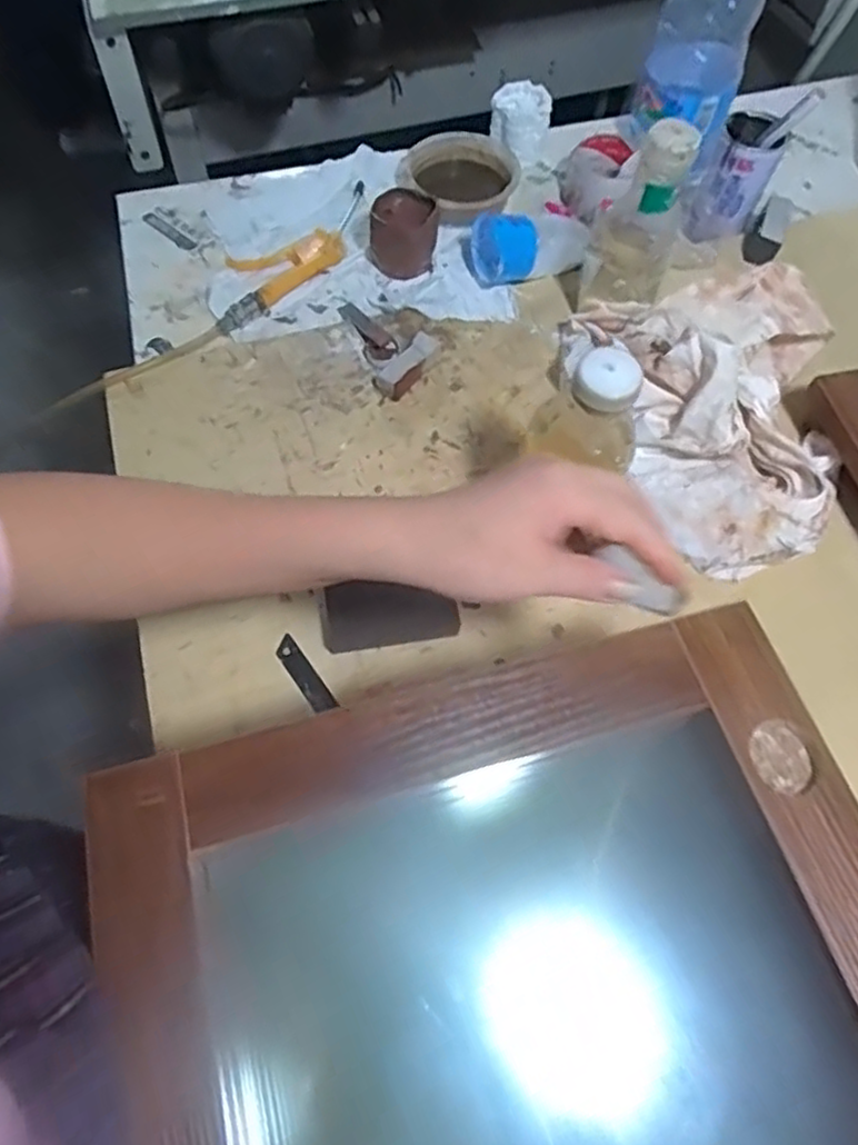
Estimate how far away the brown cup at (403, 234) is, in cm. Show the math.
Edges: (403, 187), (403, 281)
Real span ~ 9.7 cm
Apparent span = 281 - 187 = 94 px
Focal length ~ 740 px
Depth = focal length * real span / apparent span = 740 * 9.7 / 94 = 76.4 cm
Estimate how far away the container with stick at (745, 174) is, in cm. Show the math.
Edges: (806, 93), (719, 240)
Real span ~ 17.3 cm
Apparent span = sqrt((806 - 719)**2 + (240 - 93)**2) = 171 px
Depth = focal length * real span / apparent span = 740 * 17.3 / 171 = 74.9 cm
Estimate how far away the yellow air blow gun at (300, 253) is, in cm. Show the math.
Edges: (361, 182), (219, 335)
Real span ~ 22.2 cm
Apparent span = sqrt((361 - 219)**2 + (335 - 182)**2) = 209 px
Depth = focal length * real span / apparent span = 740 * 22.2 / 209 = 78.6 cm
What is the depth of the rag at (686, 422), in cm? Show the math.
Edges: (733, 272), (733, 582)
Real span ~ 26.3 cm
Apparent span = 582 - 272 = 310 px
Depth = focal length * real span / apparent span = 740 * 26.3 / 310 = 62.8 cm
